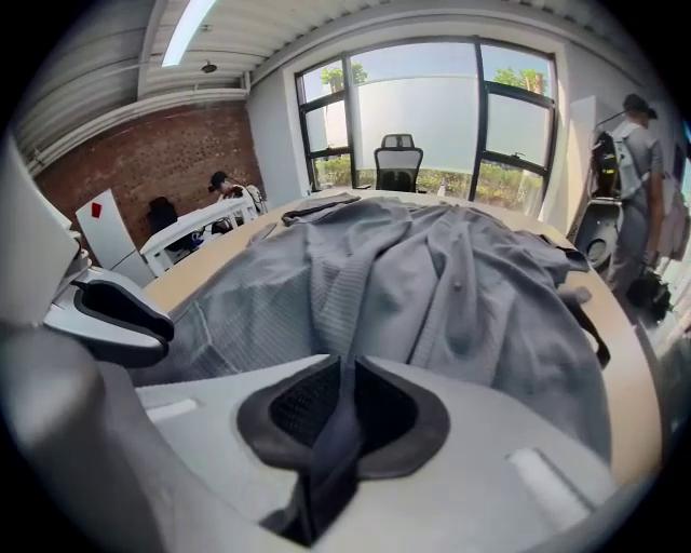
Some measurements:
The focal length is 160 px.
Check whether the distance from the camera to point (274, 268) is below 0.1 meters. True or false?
False.
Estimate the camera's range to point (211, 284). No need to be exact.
0.20 meters.
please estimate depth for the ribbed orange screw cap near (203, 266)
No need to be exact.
No ribbed orange screw cap in this image.
